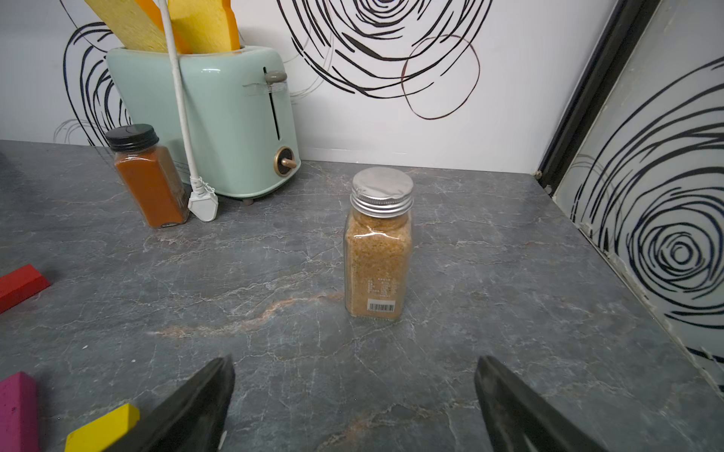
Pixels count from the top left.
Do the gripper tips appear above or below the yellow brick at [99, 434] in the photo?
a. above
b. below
a.
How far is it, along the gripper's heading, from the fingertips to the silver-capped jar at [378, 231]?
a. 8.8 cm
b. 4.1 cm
a.
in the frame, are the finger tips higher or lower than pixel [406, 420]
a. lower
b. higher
b.
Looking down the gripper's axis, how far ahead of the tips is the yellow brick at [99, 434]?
1.8 cm
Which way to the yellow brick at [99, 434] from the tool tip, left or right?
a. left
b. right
a.
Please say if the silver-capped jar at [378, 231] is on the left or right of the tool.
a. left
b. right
b.
